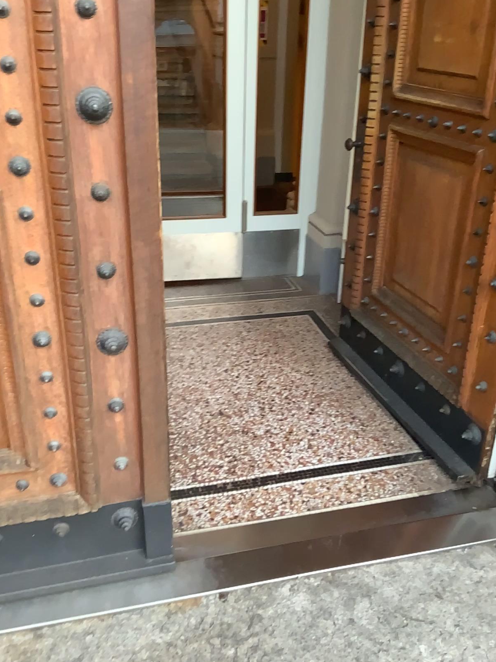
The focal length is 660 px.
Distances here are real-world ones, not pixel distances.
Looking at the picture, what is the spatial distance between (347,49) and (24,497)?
3.12m

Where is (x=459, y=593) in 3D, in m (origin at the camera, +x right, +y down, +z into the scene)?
(0.63, 0.78, 1.96)

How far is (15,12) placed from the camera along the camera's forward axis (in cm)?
132

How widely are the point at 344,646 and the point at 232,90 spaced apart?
2.99 metres

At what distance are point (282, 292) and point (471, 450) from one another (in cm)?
188

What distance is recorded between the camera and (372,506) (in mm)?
2302

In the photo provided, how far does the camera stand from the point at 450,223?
2.36 metres

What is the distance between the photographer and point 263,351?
132 inches

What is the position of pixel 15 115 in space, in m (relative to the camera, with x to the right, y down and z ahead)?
(-0.49, -0.46, 1.40)

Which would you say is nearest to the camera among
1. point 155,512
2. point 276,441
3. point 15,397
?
point 15,397

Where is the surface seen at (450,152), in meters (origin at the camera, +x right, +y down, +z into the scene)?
(0.72, -0.63, 2.33)

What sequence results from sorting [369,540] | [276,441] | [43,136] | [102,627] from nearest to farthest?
[43,136] → [102,627] → [369,540] → [276,441]

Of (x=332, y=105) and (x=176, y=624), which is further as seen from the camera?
(x=332, y=105)

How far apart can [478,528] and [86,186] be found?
1.65 meters

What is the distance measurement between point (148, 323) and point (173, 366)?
152 centimetres

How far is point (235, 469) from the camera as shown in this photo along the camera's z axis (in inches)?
97.9

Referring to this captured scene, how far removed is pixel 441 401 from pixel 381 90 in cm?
129

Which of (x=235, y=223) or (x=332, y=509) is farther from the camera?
(x=235, y=223)

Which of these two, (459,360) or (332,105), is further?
(332,105)

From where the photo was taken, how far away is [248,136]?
3900 millimetres

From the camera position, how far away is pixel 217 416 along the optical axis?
9.22ft

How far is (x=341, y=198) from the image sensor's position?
13.0ft

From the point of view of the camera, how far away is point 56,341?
1648 mm
